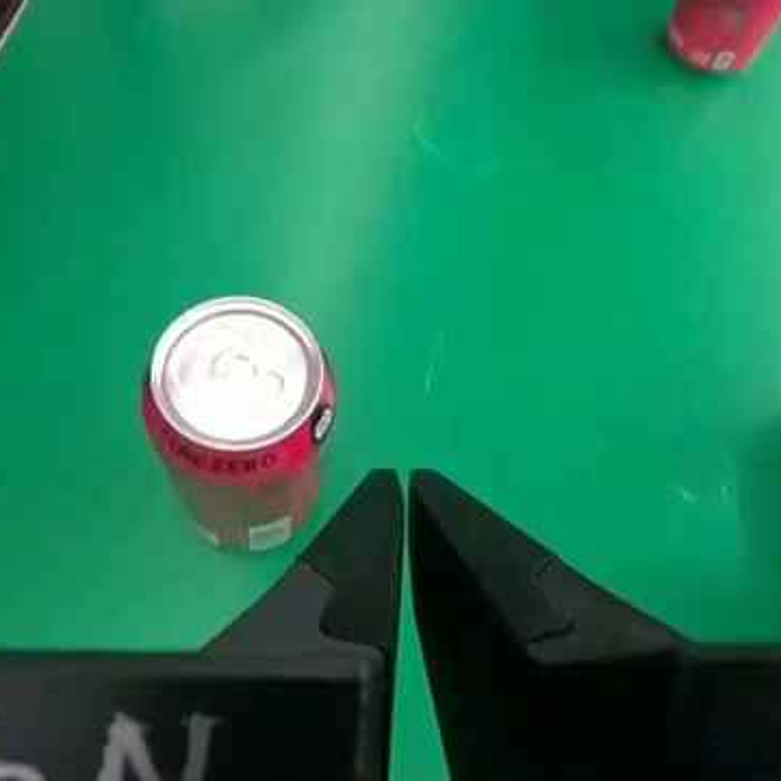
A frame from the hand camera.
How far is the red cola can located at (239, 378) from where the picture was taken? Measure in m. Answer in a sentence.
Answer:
The z-distance from the camera to the red cola can located at (239, 378) is 0.223 meters.
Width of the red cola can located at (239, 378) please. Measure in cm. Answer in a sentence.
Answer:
The span of the red cola can located at (239, 378) from edge to edge is 5.8 centimeters.
